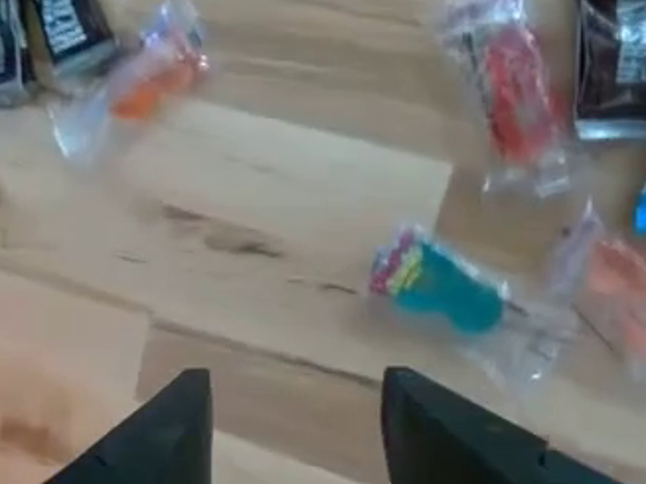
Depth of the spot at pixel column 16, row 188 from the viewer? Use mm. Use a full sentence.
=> The spot at pixel column 16, row 188 sits 277 mm from the camera.
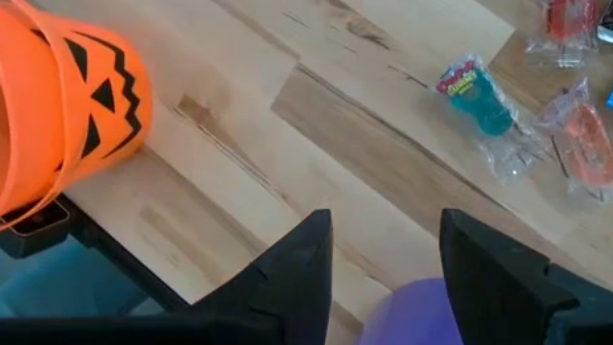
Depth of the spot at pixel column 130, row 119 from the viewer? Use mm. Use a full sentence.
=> The spot at pixel column 130, row 119 sits 321 mm from the camera.
